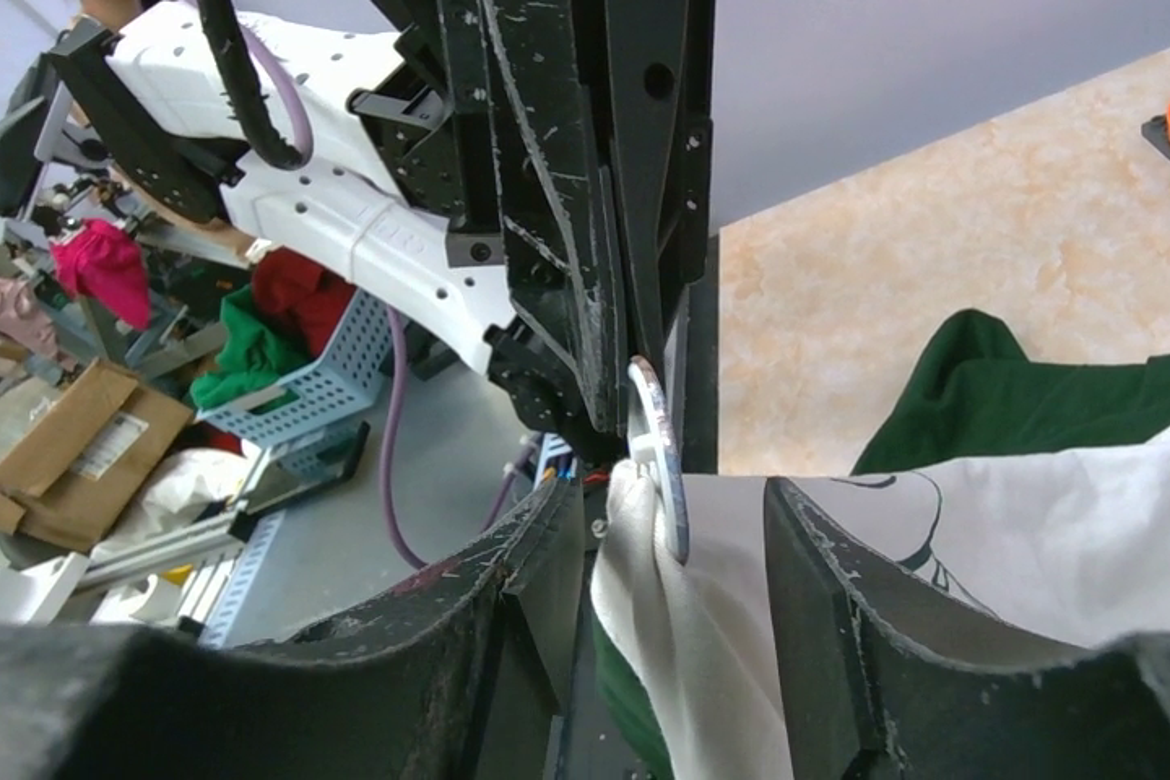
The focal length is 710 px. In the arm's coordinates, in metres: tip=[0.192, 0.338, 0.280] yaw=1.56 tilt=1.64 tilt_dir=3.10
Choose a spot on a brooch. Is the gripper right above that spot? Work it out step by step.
Brooch: pixel (657, 442)
Spot straight below the gripper: (669, 491)
Gap right in the image ≈ 0.005 m
Gap up in the image ≈ 0.001 m
Image right, in the arm's axes = (cos(yaw), sin(yaw)) = (cos(1.56), sin(1.56)) = (0.011, 1.000)
Image up, in the arm's axes = (-sin(yaw), cos(yaw)) = (-1.000, 0.011)
Move = gap right × image right + gap up × image up = 0.005 × (0.011, 1.000) + 0.001 × (-1.000, 0.011) = (-0.001, 0.005) m
Target = tip + move = (0.192, 0.338) + (-0.001, 0.005) = (0.191, 0.343) m
Distance to move = √((-0.001)² + 0.005²) = 0.005 m
Lined up (within 0.02 m)? 0.005 < 0.02, so yes
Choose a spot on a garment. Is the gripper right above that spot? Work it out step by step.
Garment: pixel (1039, 538)
Spot straight below the gripper: (669, 491)
Gap right in the image ≈ 0.087 m
Gap up in the image ≈ 0.104 m (measured in the arm's xy plane; from this camera angle, the point appears below the landing spot)
Image right, in the arm's axes = (cos(yaw), sin(yaw)) = (cos(1.56), sin(1.56)) = (0.011, 1.000)
Image up, in the arm's axes = (-sin(yaw), cos(yaw)) = (-1.000, 0.011)
Move = gap right × image right + gap up × image up = 0.087 × (0.011, 1.000) + 0.104 × (-1.000, 0.011) = (-0.103, 0.088) m
Target = tip + move = (0.192, 0.338) + (-0.103, 0.088) = (0.089, 0.426) m
Distance to move = √((-0.103)² + 0.088²) = 0.135 m
Lined up (within 0.02 m)? 0.135 ≥ 0.02, so no
